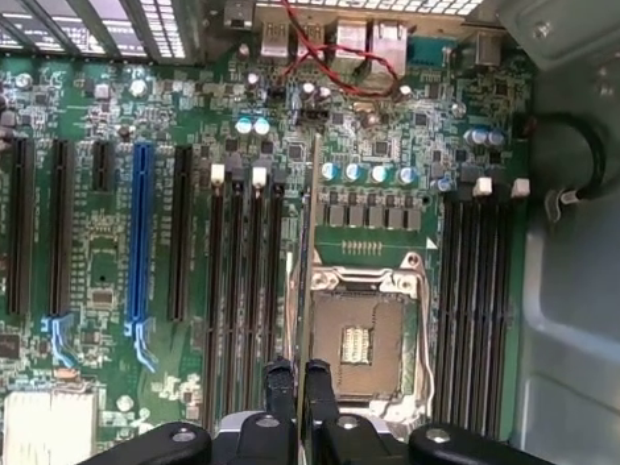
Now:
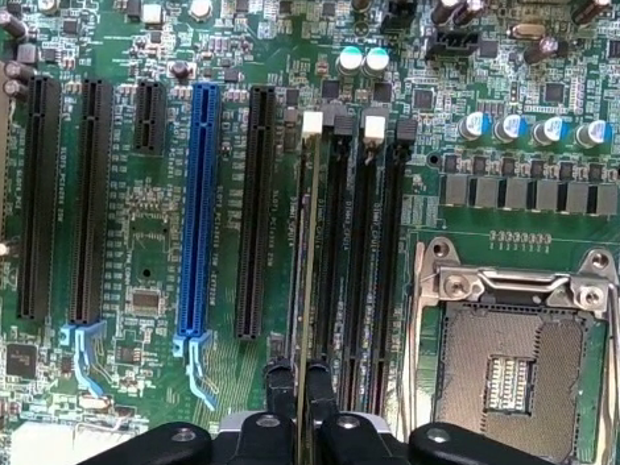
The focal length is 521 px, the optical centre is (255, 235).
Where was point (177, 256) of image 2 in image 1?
[125, 265]
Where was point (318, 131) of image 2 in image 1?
[221, 177]
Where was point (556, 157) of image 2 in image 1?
[383, 191]
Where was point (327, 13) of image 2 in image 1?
[228, 92]
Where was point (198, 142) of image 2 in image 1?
[139, 185]
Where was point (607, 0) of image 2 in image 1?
[408, 90]
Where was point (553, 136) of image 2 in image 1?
[378, 178]
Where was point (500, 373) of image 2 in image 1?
[351, 338]
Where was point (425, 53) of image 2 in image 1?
[295, 120]
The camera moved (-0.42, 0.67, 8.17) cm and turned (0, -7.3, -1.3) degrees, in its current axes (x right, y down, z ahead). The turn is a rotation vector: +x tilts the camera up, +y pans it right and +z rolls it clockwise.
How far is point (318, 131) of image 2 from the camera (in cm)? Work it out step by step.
Same point in image 1: (221, 177)
Lens distortion: small
With the camera's turn undone = (221, 177) rotated by (0, 7.3, 1.3) degrees = (289, 177)
Parallax in y = 177 - 131 = 46 px
Pixels from centre = 177 - 235 = -58 px
Depth = (focal length * move down - pixels from centre * move ahead) / parallax = (521 * 0.67 - (-58) * 8.17) / 46 = (349.07 - (-473.86)) / 46 = 822.93 / 46 = 17.9 cm
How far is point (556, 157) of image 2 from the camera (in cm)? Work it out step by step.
Same point in image 1: (383, 191)
Lens distortion: small
With the camera's turn undone = (383, 191) rotated by (0, 7.3, 1.3) degrees = (457, 193)
Parallax in x = 457 - 556 = -99 px
Pixels from centre = 457 - 255 = 202 px
Depth = (focal length * move right - pixels from centre * move ahead) / parallax = (521 * (-0.42) - 202 * 8.17) / (-99) = (-218.82 - 1650.34) / (-99) = -1869.16 / (-99) = 18.9 cm
